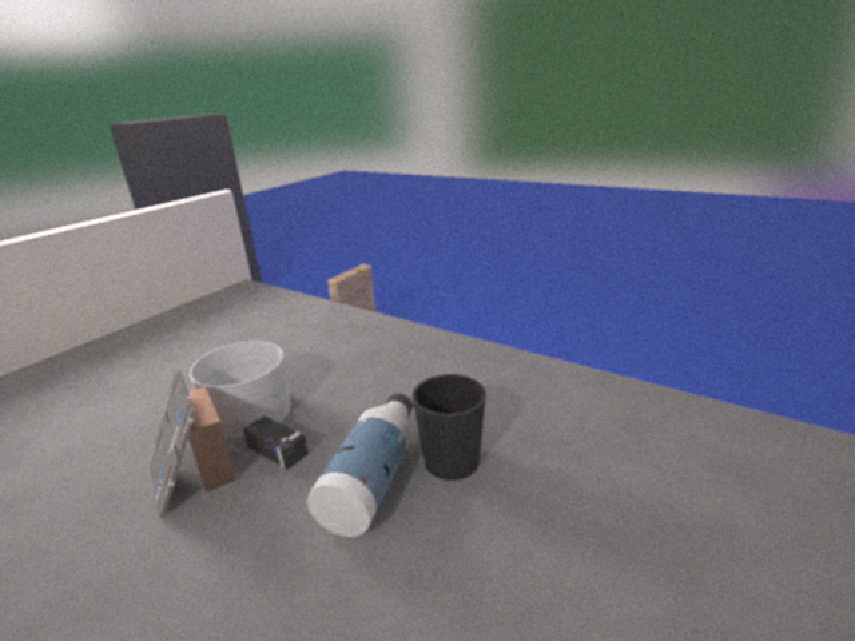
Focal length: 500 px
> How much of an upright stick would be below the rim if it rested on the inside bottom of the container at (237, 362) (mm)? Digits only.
71
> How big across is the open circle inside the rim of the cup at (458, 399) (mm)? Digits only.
66
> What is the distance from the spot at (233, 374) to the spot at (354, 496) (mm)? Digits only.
308
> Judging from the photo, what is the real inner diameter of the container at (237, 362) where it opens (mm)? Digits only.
102
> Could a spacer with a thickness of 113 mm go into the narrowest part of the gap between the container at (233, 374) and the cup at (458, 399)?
yes
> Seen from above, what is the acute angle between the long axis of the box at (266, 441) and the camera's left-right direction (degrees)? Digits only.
36
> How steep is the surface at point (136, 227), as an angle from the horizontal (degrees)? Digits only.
90
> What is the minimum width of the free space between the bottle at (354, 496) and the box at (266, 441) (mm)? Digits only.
54
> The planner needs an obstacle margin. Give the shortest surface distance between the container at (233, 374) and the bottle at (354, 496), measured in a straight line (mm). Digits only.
117
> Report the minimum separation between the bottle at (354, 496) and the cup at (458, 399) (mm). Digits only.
10
